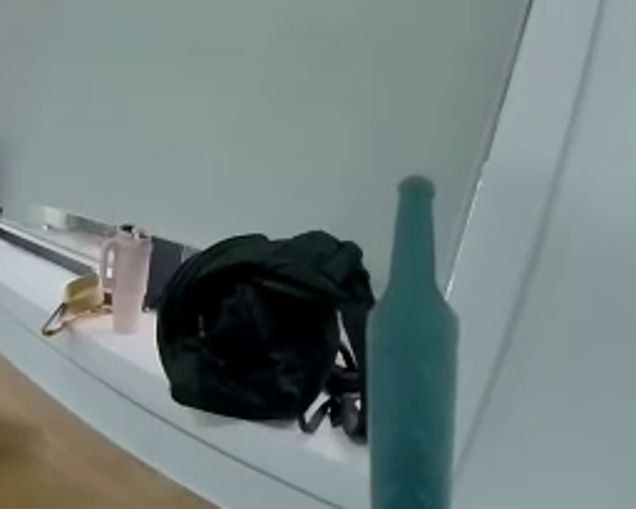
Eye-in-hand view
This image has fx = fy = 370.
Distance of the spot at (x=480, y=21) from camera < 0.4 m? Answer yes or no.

no

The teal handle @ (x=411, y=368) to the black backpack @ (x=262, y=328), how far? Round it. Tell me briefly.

The Euclidean distance from the teal handle @ (x=411, y=368) to the black backpack @ (x=262, y=328) measures 0.54 m.

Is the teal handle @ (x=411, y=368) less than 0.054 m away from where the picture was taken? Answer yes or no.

no

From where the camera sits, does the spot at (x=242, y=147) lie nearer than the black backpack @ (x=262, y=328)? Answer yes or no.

no

